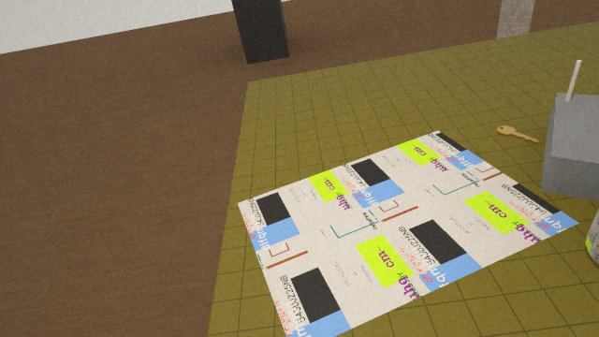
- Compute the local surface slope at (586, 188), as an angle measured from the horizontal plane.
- 90°
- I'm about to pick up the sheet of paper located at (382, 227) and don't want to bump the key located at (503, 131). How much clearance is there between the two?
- 55 mm
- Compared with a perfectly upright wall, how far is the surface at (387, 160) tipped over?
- 90°
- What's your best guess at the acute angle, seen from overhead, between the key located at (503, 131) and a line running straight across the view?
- 56°
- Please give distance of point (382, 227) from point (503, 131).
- 234 mm
